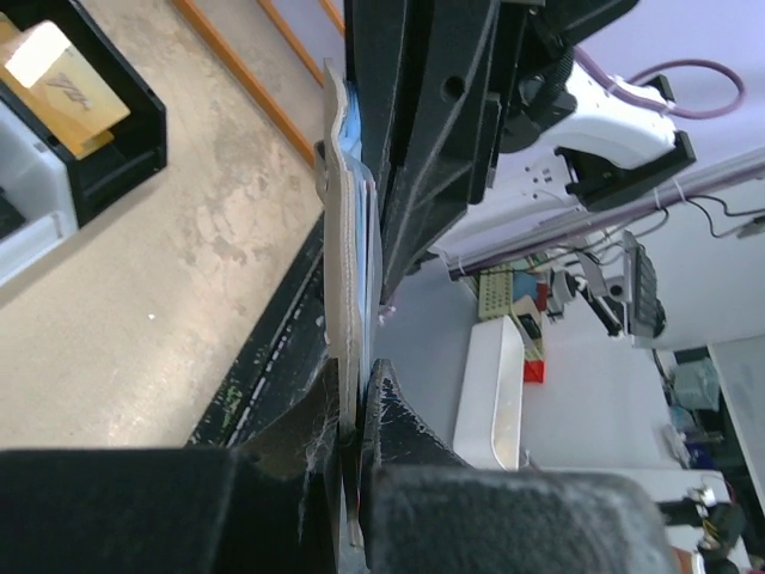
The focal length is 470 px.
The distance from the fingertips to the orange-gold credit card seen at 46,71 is 42 cm.
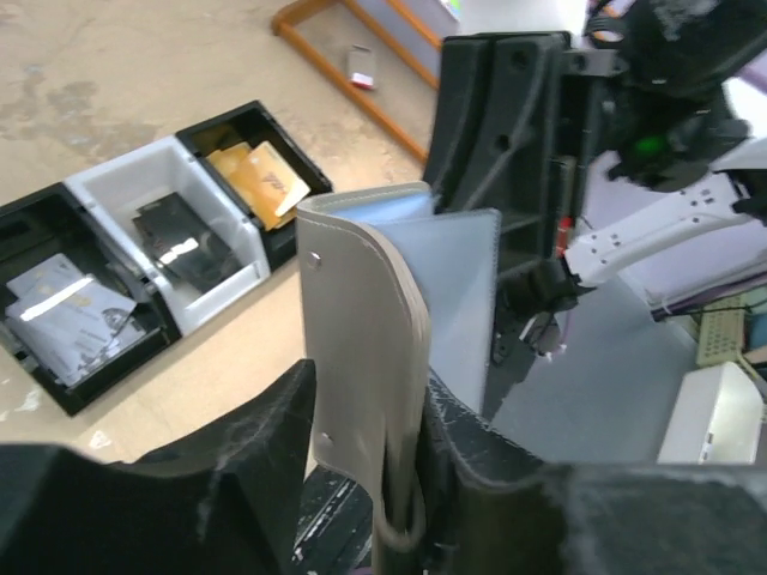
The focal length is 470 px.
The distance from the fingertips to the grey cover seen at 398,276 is 4 cm.
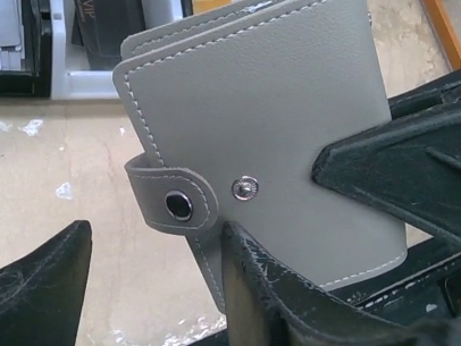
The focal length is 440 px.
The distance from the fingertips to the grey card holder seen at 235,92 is 5 cm.
